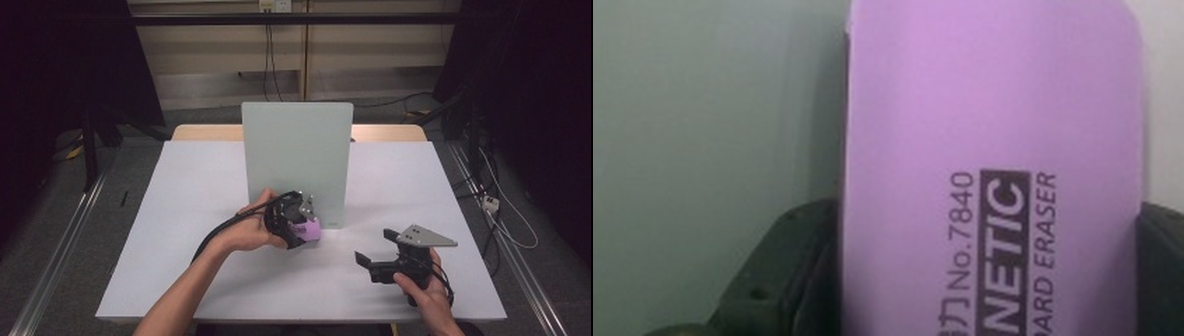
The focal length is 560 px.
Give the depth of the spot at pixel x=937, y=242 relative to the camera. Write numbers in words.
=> Eight centimetres
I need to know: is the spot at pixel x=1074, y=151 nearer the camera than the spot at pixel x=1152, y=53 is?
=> Yes
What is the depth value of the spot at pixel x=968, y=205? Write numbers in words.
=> Eight centimetres
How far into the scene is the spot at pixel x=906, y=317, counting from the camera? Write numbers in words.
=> Eight centimetres
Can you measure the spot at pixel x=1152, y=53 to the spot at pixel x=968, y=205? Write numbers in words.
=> Seven centimetres
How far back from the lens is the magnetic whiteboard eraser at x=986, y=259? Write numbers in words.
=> Eight centimetres
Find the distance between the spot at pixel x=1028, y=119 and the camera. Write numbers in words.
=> Eight centimetres
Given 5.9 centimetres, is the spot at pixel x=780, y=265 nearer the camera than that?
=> No
